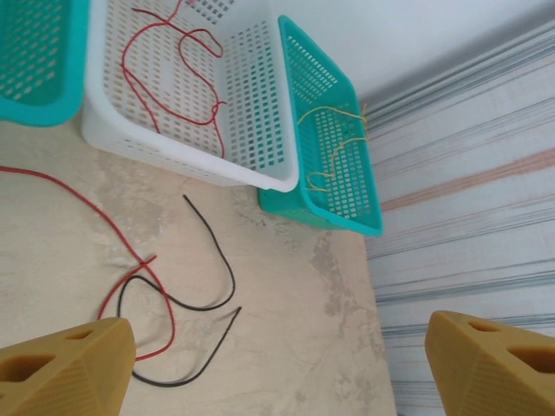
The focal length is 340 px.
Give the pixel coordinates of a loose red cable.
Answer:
(84, 199)

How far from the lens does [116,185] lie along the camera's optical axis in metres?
0.351

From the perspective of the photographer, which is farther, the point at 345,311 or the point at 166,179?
the point at 345,311

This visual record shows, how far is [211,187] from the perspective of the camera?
459 millimetres

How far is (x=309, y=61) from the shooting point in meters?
0.643

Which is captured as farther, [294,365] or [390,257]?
[390,257]

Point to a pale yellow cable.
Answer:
(332, 159)

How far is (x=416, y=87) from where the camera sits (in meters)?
0.852

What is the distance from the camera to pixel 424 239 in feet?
2.573

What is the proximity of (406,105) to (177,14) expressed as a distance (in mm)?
606

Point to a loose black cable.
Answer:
(223, 256)

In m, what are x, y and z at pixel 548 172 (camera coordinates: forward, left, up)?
(0.664, -0.545, 0.065)

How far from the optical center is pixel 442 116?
812 mm

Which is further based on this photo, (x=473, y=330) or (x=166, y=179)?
(x=166, y=179)

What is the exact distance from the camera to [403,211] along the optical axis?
32.60 inches

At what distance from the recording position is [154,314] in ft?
1.126

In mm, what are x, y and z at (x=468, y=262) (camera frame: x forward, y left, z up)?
(720, -418, -121)

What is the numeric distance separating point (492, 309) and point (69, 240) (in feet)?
2.465

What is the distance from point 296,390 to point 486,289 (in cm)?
46.9

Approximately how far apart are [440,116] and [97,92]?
793 mm
